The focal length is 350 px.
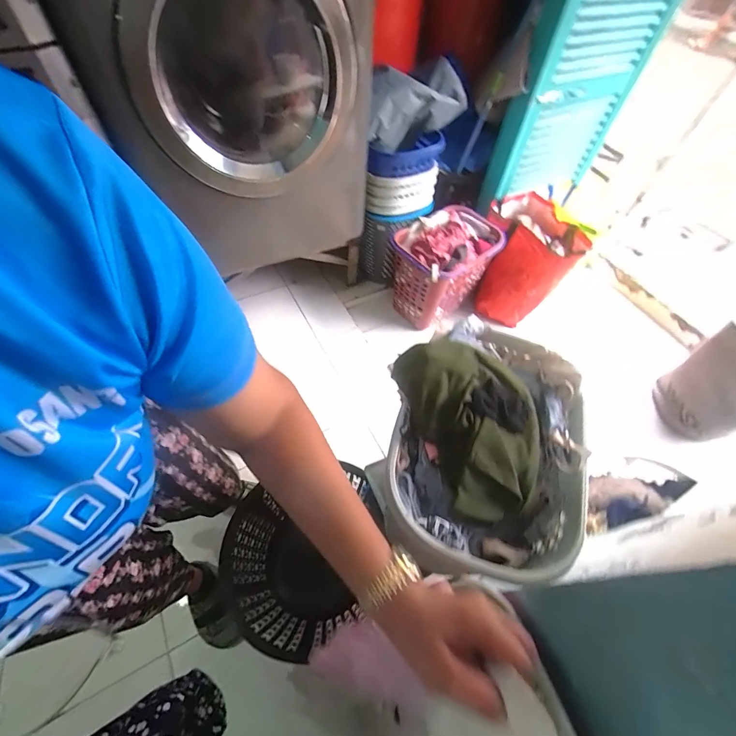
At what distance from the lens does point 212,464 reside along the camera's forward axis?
638mm

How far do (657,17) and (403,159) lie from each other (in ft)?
3.46

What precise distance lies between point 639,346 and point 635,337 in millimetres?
49

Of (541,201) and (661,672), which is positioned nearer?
(661,672)

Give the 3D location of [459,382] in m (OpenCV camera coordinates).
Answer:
(0.150, 0.023, 0.582)

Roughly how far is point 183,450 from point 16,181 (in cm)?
47.4

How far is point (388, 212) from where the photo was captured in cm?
140.1

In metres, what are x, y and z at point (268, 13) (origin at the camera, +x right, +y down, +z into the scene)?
(-0.244, -0.871, 0.873)

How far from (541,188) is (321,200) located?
1.13m

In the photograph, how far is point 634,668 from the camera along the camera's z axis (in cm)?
49.4

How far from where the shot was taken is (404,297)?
1.60 meters

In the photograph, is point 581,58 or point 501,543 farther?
point 581,58

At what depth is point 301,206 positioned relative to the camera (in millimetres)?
1418

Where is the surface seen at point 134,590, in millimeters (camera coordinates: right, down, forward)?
(-376, 359, 571)

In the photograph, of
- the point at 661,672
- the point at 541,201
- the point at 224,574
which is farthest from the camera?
the point at 541,201

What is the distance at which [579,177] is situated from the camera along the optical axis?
68.40 inches

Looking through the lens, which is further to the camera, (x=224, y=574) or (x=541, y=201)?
(x=541, y=201)

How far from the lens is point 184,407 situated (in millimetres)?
268

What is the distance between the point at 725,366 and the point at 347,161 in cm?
154.7

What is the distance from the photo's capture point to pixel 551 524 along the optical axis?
57.2 cm

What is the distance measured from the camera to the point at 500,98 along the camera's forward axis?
1.45 metres

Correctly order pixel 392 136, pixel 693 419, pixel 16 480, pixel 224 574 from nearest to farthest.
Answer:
pixel 16 480 → pixel 224 574 → pixel 392 136 → pixel 693 419

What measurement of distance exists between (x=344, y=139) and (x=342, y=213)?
25.4 centimetres
